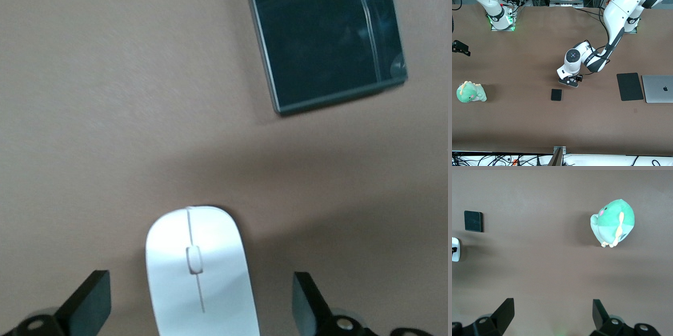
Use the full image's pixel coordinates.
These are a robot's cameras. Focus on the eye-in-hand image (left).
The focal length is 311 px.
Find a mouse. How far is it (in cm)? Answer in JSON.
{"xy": [200, 277], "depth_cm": 17.8}
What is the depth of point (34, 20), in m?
0.18
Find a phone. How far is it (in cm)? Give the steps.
Pixel: (324, 34)
Edge pixels: (259, 43), (396, 17)
Apparent span = √((396 - 259)² + (43 - 17)²) = 139 px
Actual span ≈ 7.7 cm
Distance = focal length · actual span / apparent span = 311 · 7.7 / 139 = 17.2 cm
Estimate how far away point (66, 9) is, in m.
0.18
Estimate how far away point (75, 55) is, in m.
0.18
